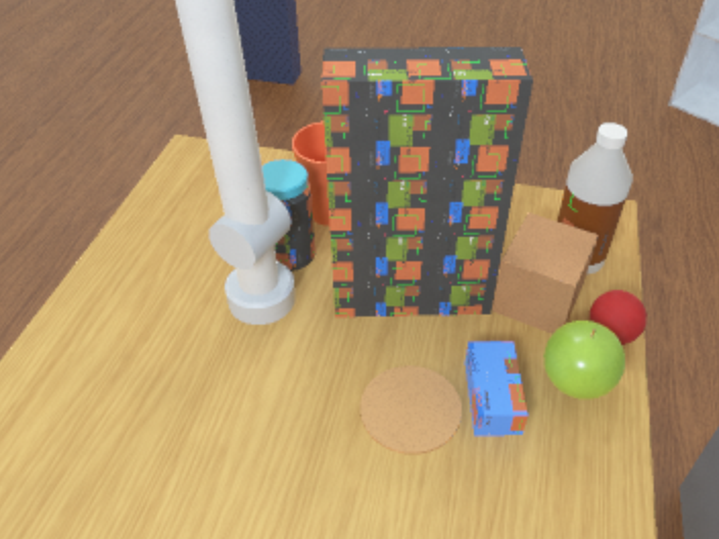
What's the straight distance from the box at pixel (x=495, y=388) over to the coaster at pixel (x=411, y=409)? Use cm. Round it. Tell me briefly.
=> It comes to 9 cm.
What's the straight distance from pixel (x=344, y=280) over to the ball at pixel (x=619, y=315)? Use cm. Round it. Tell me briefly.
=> It comes to 29 cm.
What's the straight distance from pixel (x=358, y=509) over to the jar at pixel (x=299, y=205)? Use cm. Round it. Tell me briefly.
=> It comes to 33 cm.
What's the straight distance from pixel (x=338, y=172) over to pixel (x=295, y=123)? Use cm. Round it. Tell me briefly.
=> It comes to 177 cm.
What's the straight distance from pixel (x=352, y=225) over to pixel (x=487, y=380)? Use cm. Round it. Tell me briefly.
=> It comes to 20 cm.
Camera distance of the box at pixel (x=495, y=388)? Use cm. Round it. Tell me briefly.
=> It's about 68 cm away.
